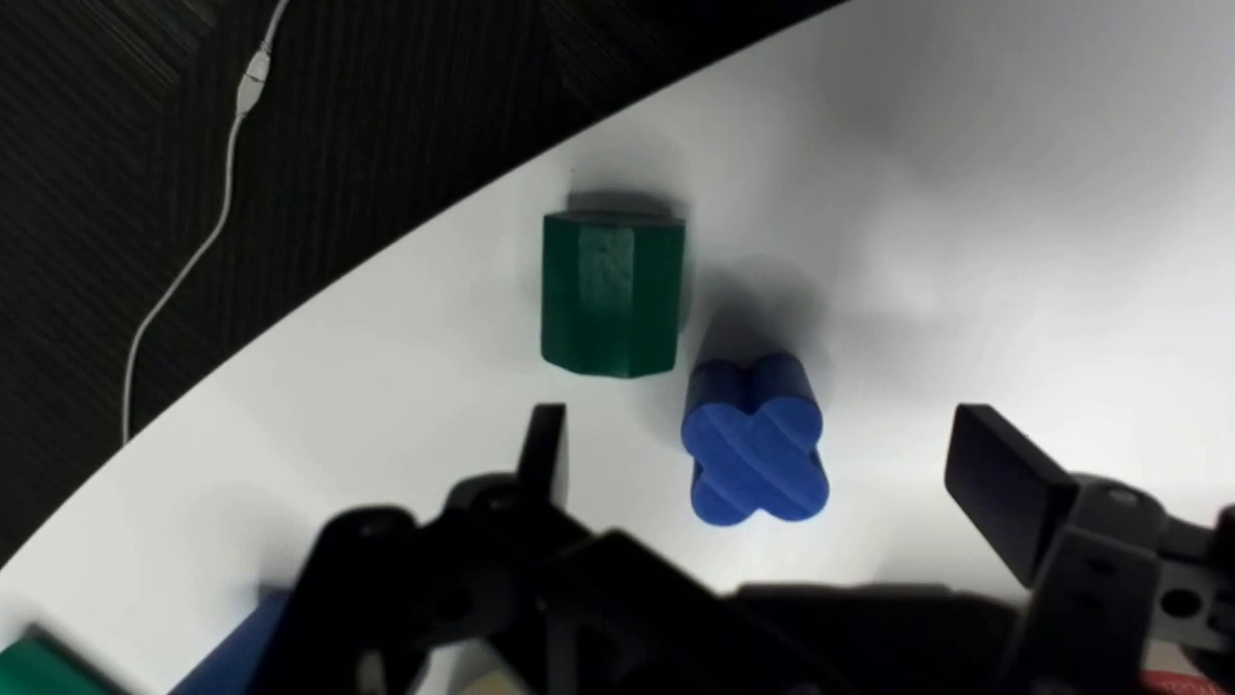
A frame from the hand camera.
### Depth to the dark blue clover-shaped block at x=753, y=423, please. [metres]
approximately 0.186 metres

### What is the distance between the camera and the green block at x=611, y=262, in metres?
approximately 0.170 metres

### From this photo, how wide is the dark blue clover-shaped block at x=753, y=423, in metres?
approximately 0.036 metres

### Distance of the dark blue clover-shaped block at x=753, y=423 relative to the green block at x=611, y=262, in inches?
approximately 2.2 inches

